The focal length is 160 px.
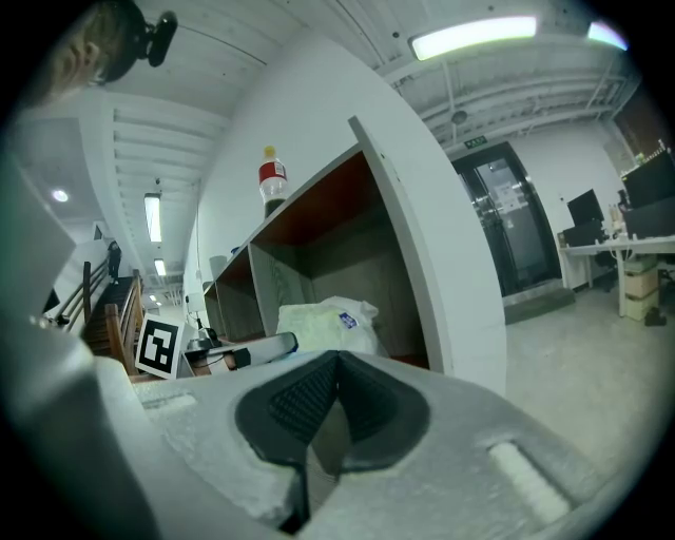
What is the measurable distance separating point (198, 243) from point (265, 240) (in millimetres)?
1710

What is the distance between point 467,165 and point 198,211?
4.008 metres

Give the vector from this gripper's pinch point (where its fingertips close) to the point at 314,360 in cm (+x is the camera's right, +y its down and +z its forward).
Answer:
(-0.9, 0.5, -1.2)

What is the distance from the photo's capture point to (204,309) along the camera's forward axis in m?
1.191

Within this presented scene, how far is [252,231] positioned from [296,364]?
1.822 ft

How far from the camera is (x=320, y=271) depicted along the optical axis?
0.345 meters

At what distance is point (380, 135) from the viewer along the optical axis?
0.244m

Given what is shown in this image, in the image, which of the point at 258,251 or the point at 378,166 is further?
the point at 258,251

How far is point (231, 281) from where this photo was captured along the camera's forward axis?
0.485 meters

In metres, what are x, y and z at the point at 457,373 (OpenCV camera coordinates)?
(0.186, 0.163, 0.190)

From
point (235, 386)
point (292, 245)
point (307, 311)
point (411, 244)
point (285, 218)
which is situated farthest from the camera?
point (292, 245)

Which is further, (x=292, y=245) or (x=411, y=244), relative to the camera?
(x=292, y=245)

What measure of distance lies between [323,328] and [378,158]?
0.203 m

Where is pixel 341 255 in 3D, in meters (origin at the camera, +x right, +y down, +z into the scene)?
(0.004, -0.029, 0.310)

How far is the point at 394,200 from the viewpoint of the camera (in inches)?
4.74

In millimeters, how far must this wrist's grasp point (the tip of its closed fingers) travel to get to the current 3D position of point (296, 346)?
113

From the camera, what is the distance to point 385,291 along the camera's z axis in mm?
260

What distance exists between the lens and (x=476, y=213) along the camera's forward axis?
0.175m

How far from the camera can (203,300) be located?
120.3 centimetres

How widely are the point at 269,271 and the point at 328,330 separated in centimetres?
16.7

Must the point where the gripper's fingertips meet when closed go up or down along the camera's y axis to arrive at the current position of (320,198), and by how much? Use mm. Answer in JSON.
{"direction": "up", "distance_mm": 150}

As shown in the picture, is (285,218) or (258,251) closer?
(285,218)

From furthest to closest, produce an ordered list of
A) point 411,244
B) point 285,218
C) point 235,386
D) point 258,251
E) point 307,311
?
point 258,251
point 285,218
point 307,311
point 411,244
point 235,386

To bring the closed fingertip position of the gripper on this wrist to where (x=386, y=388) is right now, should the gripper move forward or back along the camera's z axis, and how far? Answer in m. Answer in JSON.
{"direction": "back", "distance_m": 0.047}

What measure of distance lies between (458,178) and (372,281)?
8.38 inches

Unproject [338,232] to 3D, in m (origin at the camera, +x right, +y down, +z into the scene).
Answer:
(-0.002, -0.076, 0.312)

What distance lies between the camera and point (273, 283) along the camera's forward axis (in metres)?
0.291
